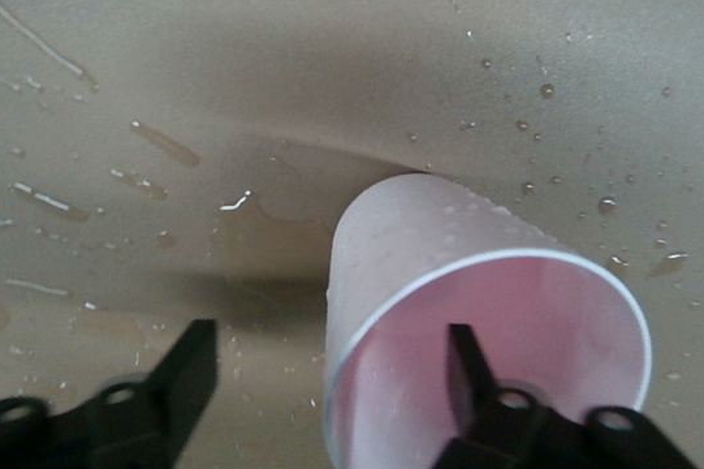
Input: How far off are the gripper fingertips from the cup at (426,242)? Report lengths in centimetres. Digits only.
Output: 7.3
